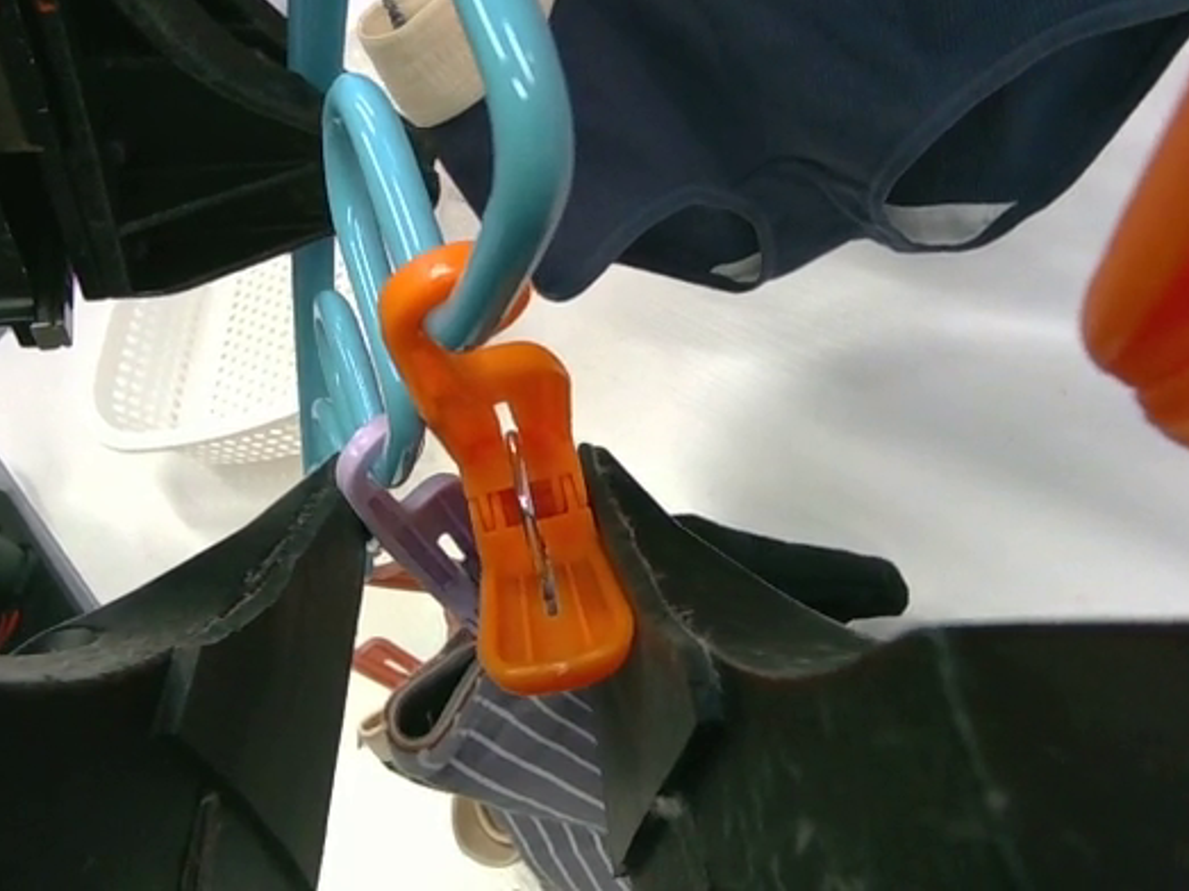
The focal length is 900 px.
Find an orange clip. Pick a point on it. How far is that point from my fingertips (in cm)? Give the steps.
Where the fingertips would meet: at (473, 468), depth ~ 14.9 cm
Orange clip: at (553, 605), depth ~ 10.4 cm
Ahead = object depth - fingertip depth = 10.4 - 14.9 = -4.5 cm
Right of the fingertips ~ 1.1 cm
Down from the fingertips ~ 1.0 cm
Distance = sqrt(ahead**2 + right**2 + down**2) = sqrt((-4.5)**2 + 1.1**2 + 1.0**2) = 4.7 cm
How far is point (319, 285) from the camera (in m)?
0.230
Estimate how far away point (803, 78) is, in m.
0.315
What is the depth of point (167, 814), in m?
0.064
